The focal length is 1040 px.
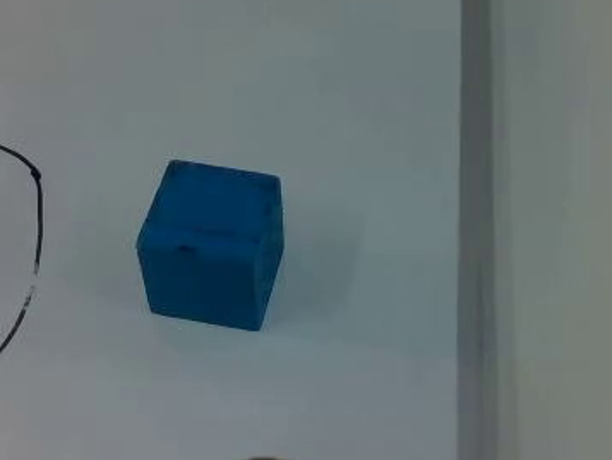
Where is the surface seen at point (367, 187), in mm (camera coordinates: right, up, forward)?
(31, 21, 515)

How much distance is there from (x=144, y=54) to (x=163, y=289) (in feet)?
0.611

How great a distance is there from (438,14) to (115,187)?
21.6 cm

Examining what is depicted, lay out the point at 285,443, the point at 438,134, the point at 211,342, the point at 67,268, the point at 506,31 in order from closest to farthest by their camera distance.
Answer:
the point at 285,443, the point at 211,342, the point at 67,268, the point at 438,134, the point at 506,31

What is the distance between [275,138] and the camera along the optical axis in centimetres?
54.0

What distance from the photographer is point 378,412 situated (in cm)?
43.2

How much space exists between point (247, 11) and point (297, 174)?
0.441 feet

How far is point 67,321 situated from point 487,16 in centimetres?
29.8

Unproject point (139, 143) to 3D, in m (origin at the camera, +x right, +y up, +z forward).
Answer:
(-0.085, 0.044, 0.540)

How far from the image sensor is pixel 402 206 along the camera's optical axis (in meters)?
0.507

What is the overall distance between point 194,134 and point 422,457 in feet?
0.708

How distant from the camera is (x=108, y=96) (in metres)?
0.564

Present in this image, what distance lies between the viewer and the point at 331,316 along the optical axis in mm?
465

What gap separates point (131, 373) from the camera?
0.449 metres

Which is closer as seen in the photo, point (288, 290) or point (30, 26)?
point (288, 290)

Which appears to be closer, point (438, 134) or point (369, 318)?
point (369, 318)

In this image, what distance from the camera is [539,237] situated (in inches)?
19.57

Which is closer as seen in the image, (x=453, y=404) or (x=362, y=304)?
(x=453, y=404)

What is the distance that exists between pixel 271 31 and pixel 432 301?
208 mm

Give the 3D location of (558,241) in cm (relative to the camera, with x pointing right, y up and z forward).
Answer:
(12.0, -0.5, 49.6)

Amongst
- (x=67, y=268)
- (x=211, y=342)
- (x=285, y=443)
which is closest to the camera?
(x=285, y=443)

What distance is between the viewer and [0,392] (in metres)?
0.444

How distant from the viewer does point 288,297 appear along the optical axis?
1.548 ft
